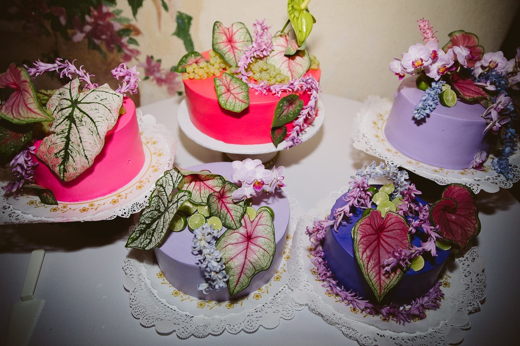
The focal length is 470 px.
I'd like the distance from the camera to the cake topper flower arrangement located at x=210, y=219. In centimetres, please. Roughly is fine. 85cm
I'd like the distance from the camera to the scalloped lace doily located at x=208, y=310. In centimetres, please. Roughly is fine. 86cm
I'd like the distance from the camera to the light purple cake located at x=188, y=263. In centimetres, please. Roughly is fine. 82cm
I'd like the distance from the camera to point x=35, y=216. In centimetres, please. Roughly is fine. 84cm
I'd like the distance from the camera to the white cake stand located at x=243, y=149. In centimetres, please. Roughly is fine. 102cm
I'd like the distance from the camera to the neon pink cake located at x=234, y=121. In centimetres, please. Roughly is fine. 101cm
